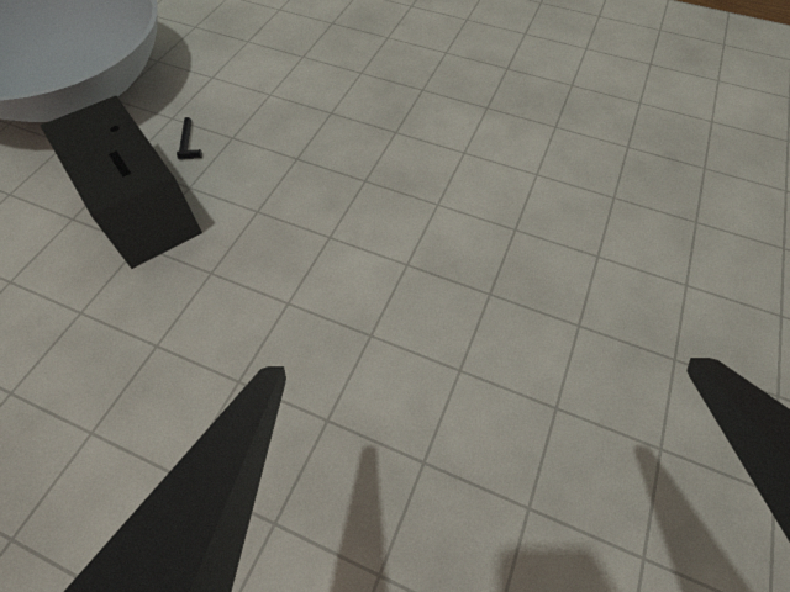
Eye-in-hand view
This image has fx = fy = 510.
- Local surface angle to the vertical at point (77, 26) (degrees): 49 degrees
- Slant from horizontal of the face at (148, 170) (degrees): 0 degrees
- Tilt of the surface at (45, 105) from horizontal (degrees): 64 degrees
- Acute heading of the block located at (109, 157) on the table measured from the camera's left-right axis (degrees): 53 degrees
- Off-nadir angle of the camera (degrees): 32 degrees
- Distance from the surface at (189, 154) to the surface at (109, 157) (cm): 6 cm
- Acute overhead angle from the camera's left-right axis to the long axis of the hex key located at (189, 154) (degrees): 84 degrees
